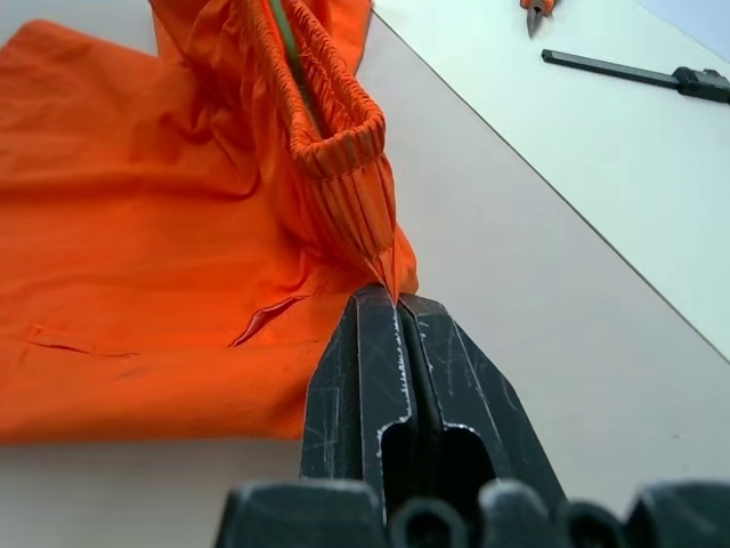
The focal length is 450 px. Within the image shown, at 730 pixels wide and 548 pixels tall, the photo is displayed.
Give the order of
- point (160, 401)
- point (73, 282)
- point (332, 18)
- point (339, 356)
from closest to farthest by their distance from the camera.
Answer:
point (339, 356) < point (160, 401) < point (73, 282) < point (332, 18)

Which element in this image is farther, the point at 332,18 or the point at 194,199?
the point at 332,18

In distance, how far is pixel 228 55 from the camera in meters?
0.208

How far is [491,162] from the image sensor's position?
0.333 m

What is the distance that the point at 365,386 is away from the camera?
0.202ft

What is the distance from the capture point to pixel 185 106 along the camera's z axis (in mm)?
251

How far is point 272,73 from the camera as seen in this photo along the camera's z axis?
0.123 meters

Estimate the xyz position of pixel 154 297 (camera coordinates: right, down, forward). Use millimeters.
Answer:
(-90, 11, 196)

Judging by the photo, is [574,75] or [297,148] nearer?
[297,148]

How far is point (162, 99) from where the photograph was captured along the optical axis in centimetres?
25.3

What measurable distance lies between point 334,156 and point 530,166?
11.69 inches

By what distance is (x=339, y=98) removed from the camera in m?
0.108

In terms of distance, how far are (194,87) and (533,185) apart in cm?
23.7

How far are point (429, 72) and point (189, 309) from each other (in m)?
0.299

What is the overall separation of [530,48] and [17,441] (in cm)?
49.6

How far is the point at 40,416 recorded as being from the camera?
0.147 meters

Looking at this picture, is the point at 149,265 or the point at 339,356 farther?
the point at 149,265

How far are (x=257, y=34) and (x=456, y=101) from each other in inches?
10.48

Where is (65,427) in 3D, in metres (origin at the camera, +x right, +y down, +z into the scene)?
(-0.097, 0.051, 0.147)

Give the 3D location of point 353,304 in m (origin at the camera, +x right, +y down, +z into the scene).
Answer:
(-0.001, 0.006, 0.079)

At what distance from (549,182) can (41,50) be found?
341 mm

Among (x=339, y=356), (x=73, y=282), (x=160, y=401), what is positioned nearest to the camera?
(x=339, y=356)

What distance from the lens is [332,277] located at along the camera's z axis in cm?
15.8
